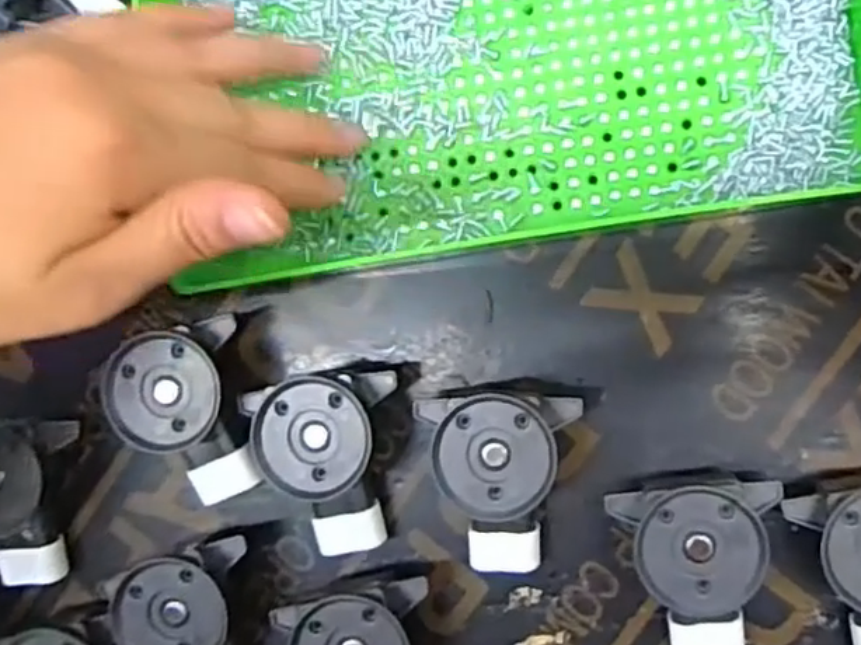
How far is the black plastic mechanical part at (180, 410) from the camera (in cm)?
30.7
